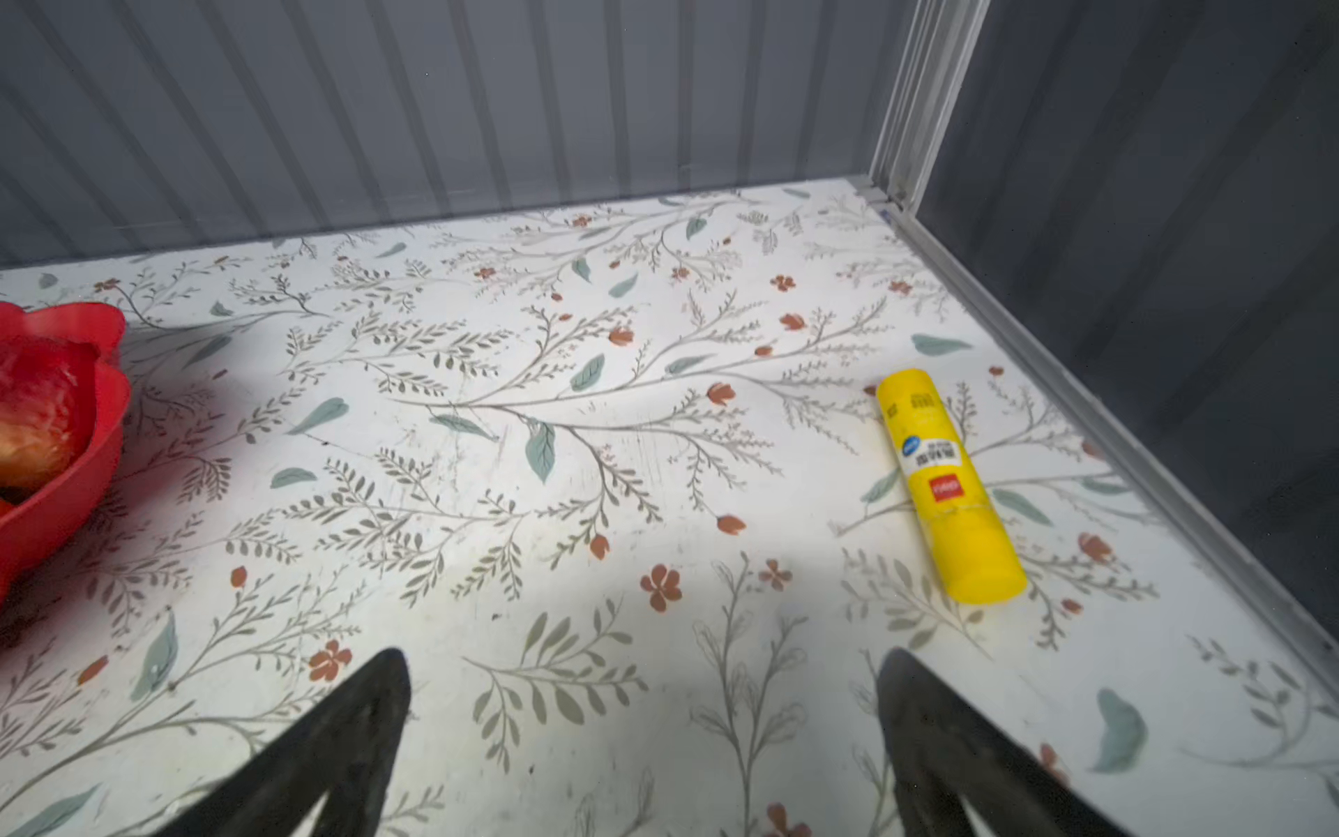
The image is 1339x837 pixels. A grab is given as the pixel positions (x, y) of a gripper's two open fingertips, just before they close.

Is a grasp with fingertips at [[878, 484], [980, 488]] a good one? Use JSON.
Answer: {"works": true}

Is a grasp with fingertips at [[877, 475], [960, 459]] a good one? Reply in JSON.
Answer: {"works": true}

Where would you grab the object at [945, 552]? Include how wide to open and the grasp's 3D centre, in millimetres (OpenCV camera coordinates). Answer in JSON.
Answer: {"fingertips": [[887, 572], [1015, 534]], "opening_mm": 60, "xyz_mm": [122, 53, 189]}

